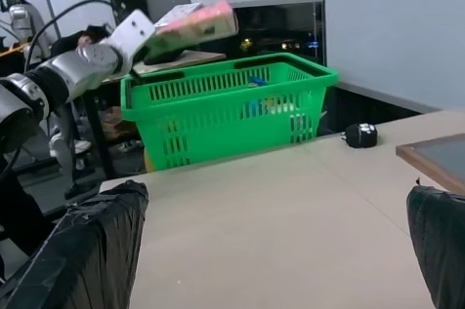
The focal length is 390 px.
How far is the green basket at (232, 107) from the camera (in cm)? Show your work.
Actual span: about 35.3 cm
Endpoints: (136, 124), (324, 92)
Apparent span = sqrt((324 - 136)^2 + (124 - 92)^2) = 191 px
Distance from the camera = focal length * actual span / apparent span = 390 * 35.3 / 191 = 72.1 cm
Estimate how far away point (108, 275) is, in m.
0.07
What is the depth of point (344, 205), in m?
0.52
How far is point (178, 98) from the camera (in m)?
0.88
